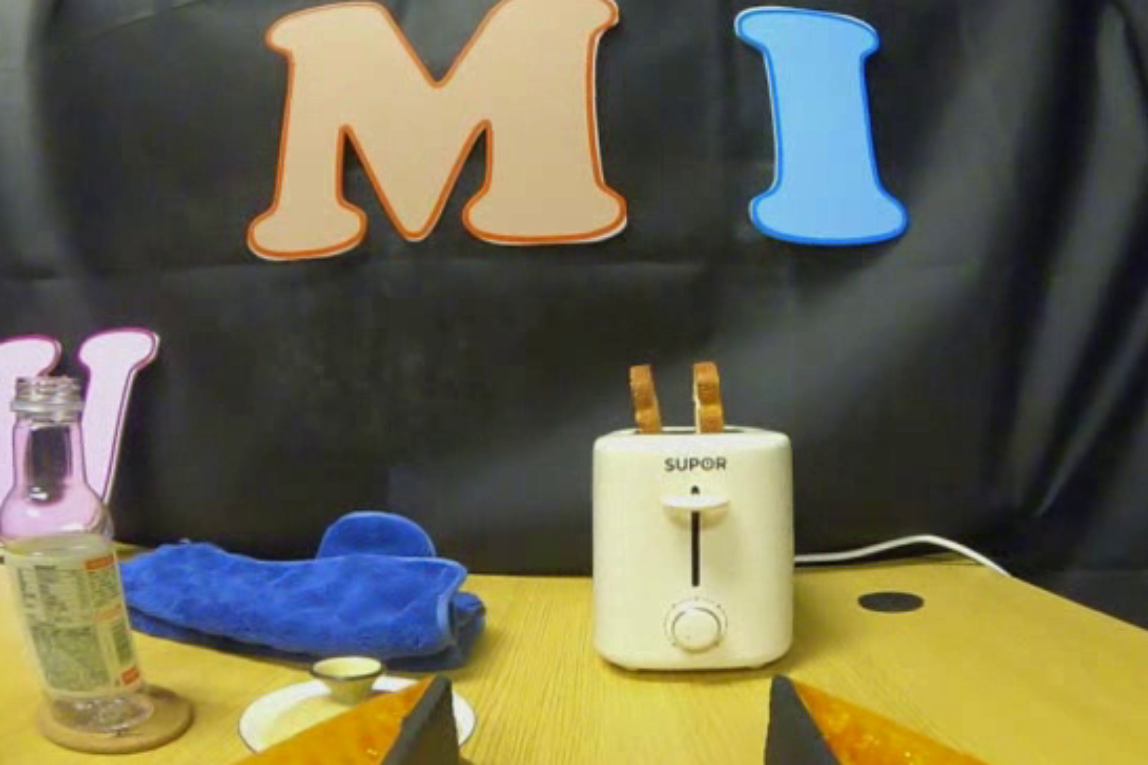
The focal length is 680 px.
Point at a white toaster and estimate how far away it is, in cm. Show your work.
Position in the image: (686, 484)
Endpoints: (593, 548), (793, 548)
Size in pixels = 793 - 593 = 200 px
Actual size: about 12.3 cm
Depth = focal length * actual size / size in pixels = 680 * 12.3 / 200 = 41.8 cm
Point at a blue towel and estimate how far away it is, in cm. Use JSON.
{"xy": [369, 600], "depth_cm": 41.8}
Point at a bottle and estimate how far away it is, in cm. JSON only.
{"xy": [80, 595], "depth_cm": 22.8}
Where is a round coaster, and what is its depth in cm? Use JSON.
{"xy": [173, 711], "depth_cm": 27.0}
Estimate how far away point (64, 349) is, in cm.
59.4
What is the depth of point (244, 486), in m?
0.637
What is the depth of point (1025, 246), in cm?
59.6
